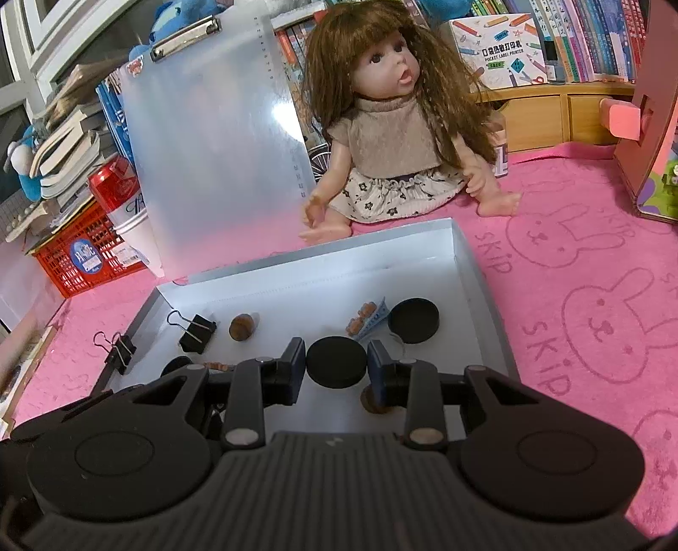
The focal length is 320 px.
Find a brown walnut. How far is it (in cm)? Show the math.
Pixel: (243, 326)
Edges: (231, 338), (252, 317)
Span in pixels = √((252 - 231)² + (338 - 317)²) = 30 px
Actual span ≈ 2.3 cm
Depth = focal length · actual span / span in pixels = 320 · 2.3 / 30 = 24.5 cm
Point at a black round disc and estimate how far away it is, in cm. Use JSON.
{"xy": [336, 363], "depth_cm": 12.8}
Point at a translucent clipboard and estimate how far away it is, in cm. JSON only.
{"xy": [212, 144], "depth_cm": 33.6}
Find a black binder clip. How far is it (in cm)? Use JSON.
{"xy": [196, 333], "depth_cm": 25.1}
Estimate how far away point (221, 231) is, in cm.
35.9
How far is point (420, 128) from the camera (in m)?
0.27
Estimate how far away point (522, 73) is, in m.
0.28
